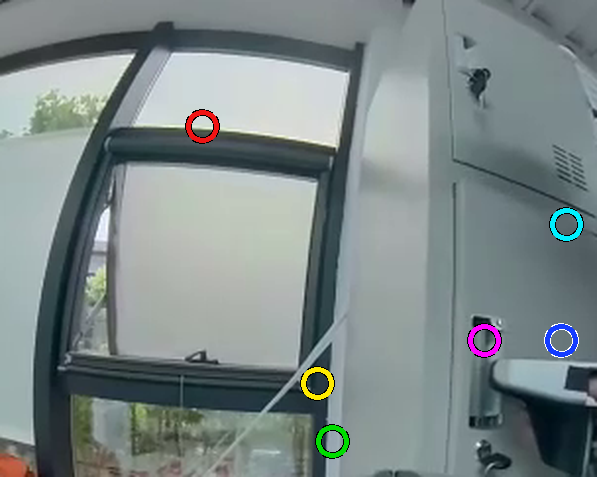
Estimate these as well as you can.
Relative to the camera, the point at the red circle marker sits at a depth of 130 cm.
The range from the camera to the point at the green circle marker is 73 cm.
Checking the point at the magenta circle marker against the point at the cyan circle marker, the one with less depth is the point at the magenta circle marker.
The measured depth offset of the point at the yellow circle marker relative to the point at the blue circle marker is 60 cm.
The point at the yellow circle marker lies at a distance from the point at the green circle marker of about 18 cm.
